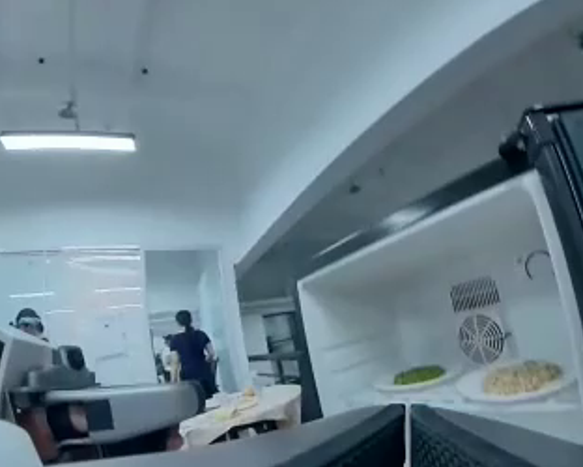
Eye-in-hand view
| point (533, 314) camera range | 11.2 inches |
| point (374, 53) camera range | 60.9 inches |
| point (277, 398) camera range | 66.9 inches |
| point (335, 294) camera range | 18.4 inches |
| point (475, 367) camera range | 13.7 inches |
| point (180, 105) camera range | 134.1 inches |
